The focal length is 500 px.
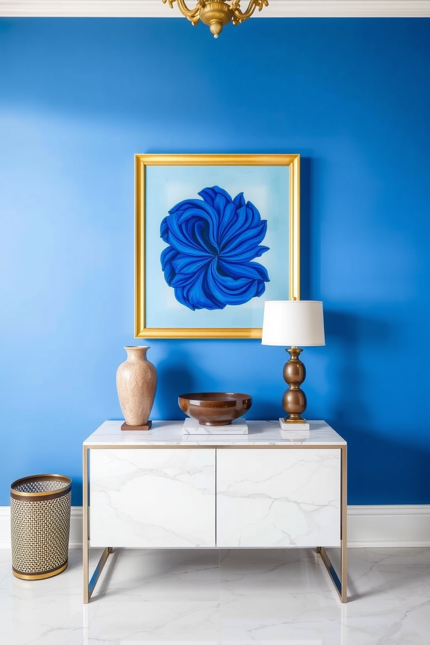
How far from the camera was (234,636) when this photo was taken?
73.3 inches

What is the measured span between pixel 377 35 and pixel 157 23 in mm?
1147

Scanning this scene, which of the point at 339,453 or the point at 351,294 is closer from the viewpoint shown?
the point at 339,453

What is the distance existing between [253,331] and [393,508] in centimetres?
119

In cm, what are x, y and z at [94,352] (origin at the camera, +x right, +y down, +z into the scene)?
(-63, 16, 261)

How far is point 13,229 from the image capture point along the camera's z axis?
2.59 m

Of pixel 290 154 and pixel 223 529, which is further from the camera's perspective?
pixel 290 154

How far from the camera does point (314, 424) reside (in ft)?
8.14

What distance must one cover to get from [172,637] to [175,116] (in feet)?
7.76

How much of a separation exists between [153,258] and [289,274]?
71cm

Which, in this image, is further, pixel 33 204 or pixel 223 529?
pixel 33 204

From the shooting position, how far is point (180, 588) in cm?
219

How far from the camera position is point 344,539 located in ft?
6.89

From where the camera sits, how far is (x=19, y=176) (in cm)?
258

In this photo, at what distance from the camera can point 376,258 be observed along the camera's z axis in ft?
8.55

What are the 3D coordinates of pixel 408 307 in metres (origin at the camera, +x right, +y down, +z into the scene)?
(1.02, -0.08, 2.62)

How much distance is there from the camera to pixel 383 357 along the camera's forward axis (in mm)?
2619

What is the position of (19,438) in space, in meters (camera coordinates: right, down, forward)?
(-1.03, 0.61, 2.62)

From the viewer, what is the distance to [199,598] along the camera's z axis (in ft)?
6.91

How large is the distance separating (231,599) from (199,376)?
1033 millimetres

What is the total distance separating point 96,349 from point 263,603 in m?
1.43
